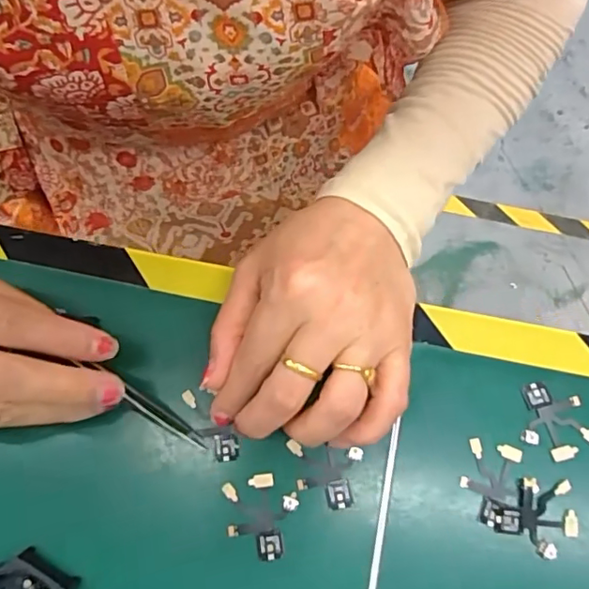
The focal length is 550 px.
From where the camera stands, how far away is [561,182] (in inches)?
44.00

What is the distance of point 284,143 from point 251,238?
3.11 inches

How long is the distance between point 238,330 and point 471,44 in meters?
0.209

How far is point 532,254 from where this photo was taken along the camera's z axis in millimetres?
1096

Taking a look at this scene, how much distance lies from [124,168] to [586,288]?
39.36 inches

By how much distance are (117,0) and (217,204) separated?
17.7 cm

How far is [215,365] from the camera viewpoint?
9.50 inches

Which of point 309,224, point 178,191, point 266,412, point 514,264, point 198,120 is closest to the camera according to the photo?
point 266,412

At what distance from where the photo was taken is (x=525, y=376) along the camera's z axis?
0.260m

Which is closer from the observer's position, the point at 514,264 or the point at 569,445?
the point at 569,445

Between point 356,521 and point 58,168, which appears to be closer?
point 356,521

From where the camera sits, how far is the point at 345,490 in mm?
248

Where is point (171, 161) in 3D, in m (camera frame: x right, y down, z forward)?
(-0.083, -0.089, 0.370)

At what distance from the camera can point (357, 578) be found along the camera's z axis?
0.237m

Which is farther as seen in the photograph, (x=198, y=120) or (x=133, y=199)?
(x=133, y=199)

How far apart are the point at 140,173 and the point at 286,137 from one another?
0.103 meters

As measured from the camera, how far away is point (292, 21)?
0.230 metres

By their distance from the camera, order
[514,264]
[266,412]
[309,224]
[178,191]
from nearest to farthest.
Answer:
[266,412] → [309,224] → [178,191] → [514,264]

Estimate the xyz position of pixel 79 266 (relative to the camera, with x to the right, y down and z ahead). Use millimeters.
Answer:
(-110, -14, 283)

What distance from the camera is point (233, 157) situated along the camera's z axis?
37.3 centimetres

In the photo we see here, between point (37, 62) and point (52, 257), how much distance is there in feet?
0.326

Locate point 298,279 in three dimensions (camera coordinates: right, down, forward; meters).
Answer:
(0.002, -0.006, 0.218)

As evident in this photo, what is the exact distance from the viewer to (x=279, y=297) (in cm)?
22.2
